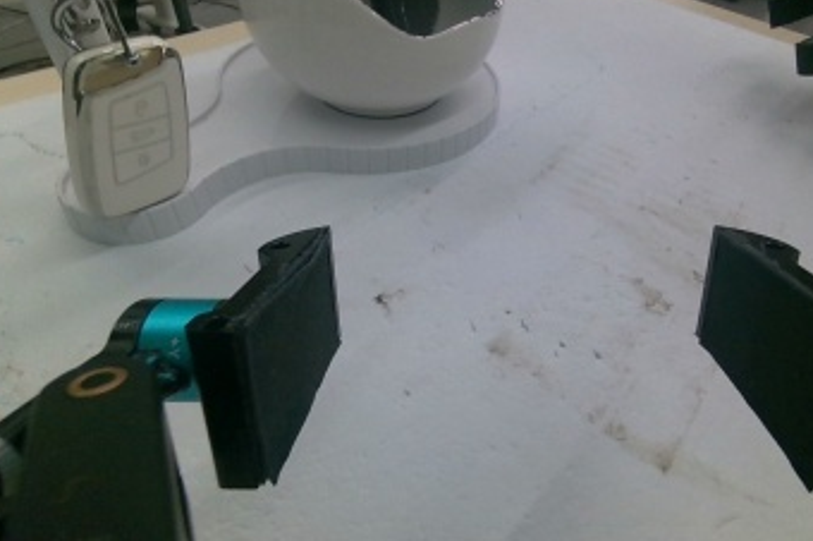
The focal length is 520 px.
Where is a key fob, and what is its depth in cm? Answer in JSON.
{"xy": [123, 92], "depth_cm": 18.7}
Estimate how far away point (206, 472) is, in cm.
15.4
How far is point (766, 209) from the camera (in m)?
0.287
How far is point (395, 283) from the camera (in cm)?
21.6
